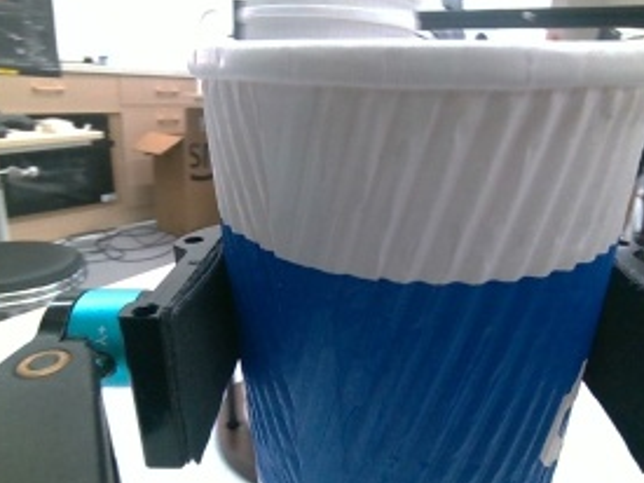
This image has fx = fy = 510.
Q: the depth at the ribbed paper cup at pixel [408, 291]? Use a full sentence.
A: The ribbed paper cup at pixel [408, 291] is at a depth of 2.4 inches.
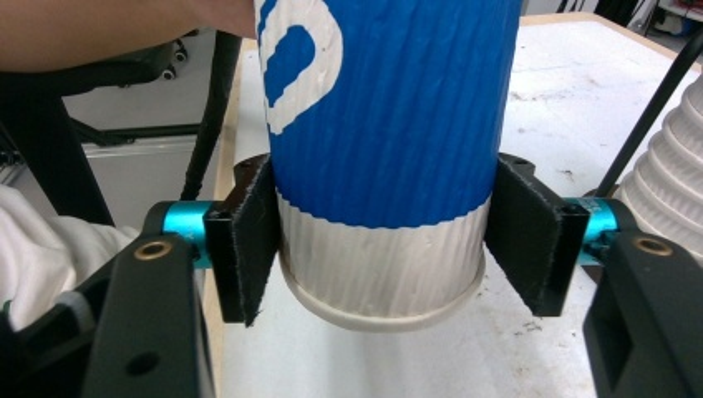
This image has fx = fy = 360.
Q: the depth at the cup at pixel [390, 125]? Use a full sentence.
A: The cup at pixel [390, 125] is at a depth of 2.8 inches.
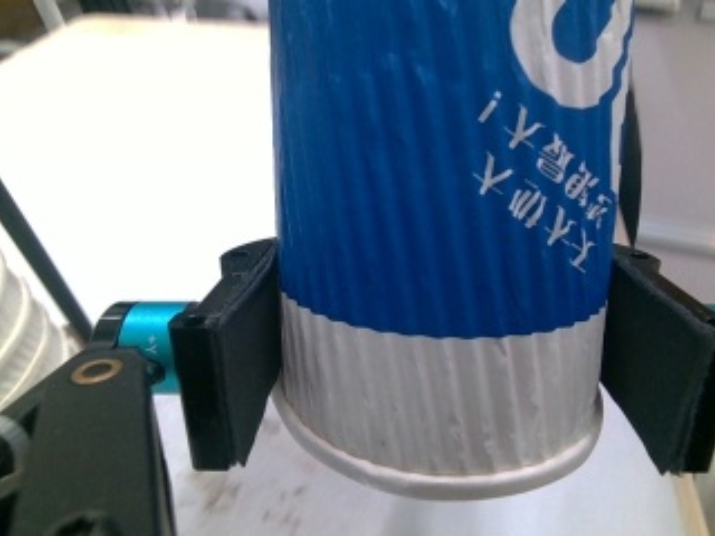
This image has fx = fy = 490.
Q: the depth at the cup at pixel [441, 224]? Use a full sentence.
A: The cup at pixel [441, 224] is at a depth of 2.6 inches.
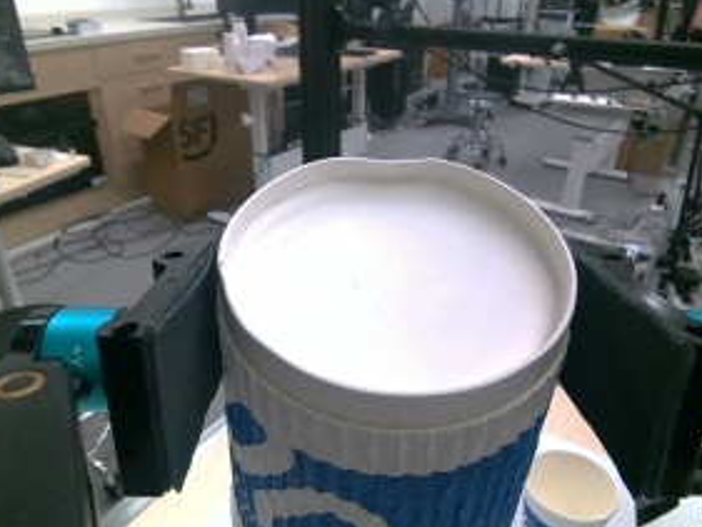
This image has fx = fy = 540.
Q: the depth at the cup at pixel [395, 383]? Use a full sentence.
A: The cup at pixel [395, 383] is at a depth of 2.9 inches.
